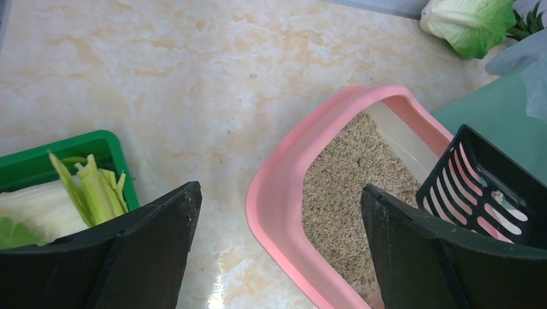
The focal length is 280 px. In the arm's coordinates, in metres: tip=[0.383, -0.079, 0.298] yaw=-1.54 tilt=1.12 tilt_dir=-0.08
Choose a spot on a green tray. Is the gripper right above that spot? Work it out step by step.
Green tray: pixel (27, 170)
Where the gripper would land: (233, 211)
Error right in the picture: about -0.248 m
Error up in the picture: about 0.040 m
Picture right, in the arm's axes = (cos(yaw), sin(yaw)) = (cos(-1.54), sin(-1.54)) = (0.031, -1.000)
Picture up, in the arm's axes = (-sin(yaw), cos(yaw)) = (1.000, 0.031)
Move = error right * picture right + error up * picture up = -0.248 * (0.031, -1.000) + 0.040 * (1.000, 0.031) = (0.032, 0.249) m
Target = tip + move = (0.383, -0.079) + (0.032, 0.249) = (0.415, 0.170) m
Distance to move = sqrt(0.032^2 + 0.249^2) = 0.251 m
Lined up (within 0.02 m)? 0.251 >= 0.02, so no
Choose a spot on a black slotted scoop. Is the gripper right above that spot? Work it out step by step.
Black slotted scoop: pixel (479, 191)
Where the gripper would land: (233, 211)
Error right in the picture: about 0.200 m
Error up in the picture: about 0.011 m
Picture right, in the arm's axes = (cos(yaw), sin(yaw)) = (cos(-1.54), sin(-1.54)) = (0.031, -1.000)
Picture up, in the arm's axes = (-sin(yaw), cos(yaw)) = (1.000, 0.031)
Move = error right * picture right + error up * picture up = 0.200 * (0.031, -1.000) + 0.011 * (1.000, 0.031) = (0.017, -0.200) m
Target = tip + move = (0.383, -0.079) + (0.017, -0.200) = (0.400, -0.279) m
Distance to move = sqrt(0.017^2 + (-0.200)^2) = 0.201 m
Lined up (within 0.02 m)? 0.201 >= 0.02, so no
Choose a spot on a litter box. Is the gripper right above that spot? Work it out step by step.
Litter box: pixel (418, 138)
Where the gripper would land: (233, 211)
Error right in the picture: about 0.265 m
Error up in the picture: about 0.108 m
Picture right, in the arm's axes = (cos(yaw), sin(yaw)) = (cos(-1.54), sin(-1.54)) = (0.031, -1.000)
Picture up, in the arm's axes = (-sin(yaw), cos(yaw)) = (1.000, 0.031)
Move = error right * picture right + error up * picture up = 0.265 * (0.031, -1.000) + 0.108 * (1.000, 0.031) = (0.116, -0.262) m
Target = tip + move = (0.383, -0.079) + (0.116, -0.262) = (0.499, -0.341) m
Distance to move = sqrt(0.116^2 + (-0.262)^2) = 0.287 m
Lined up (within 0.02 m)? 0.287 >= 0.02, so no
